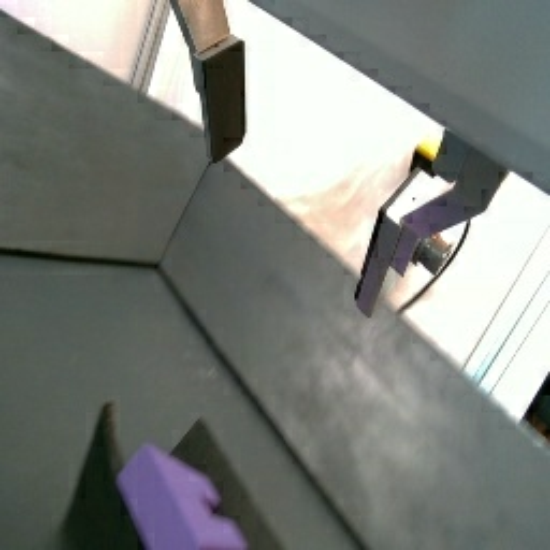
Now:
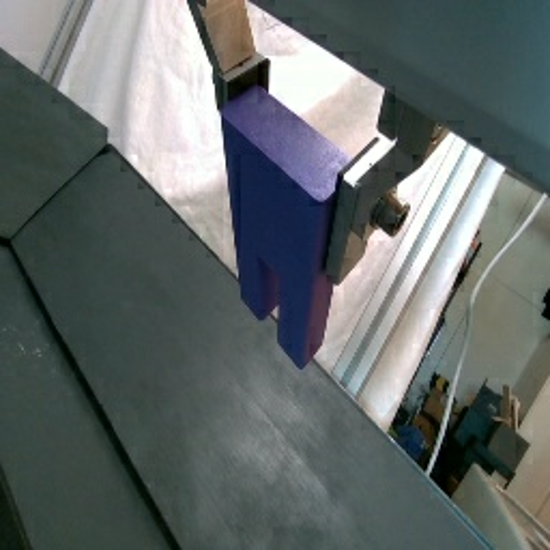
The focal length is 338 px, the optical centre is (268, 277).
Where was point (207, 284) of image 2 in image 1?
[339, 294]
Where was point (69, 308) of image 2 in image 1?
[223, 328]
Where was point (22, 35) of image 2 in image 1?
[117, 45]
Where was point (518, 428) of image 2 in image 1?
out of view
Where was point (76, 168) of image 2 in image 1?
[196, 184]
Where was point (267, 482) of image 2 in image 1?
[427, 487]
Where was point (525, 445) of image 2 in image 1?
out of view
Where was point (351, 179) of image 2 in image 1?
moved
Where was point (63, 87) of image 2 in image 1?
[154, 88]
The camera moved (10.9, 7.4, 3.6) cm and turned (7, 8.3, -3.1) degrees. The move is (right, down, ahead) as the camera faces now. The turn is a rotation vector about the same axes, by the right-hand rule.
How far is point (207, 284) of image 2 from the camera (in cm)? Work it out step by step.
Match in image 1: (339, 294)
Lens distortion: small
Without the rotation = (339, 294) rotated by (-7, -8.3, 3.1) degrees = (288, 338)
Disparity in x = 288 - 207 = 81 px
Pixels from centre = 288 - 268 = 20 px
Depth = (focal length · move right - pixels from centre · move ahead) / disparity = (338 · 10.9 - 20 · 3.6) / 81 = (3684.2 - 72) / 81 = 3612.2 / 81 = 44.6 cm
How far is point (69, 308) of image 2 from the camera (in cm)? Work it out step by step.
Match in image 1: (223, 328)
Lens distortion: small, but non-square pixels can throw off triangulation
Depth ≈ 40.1 cm
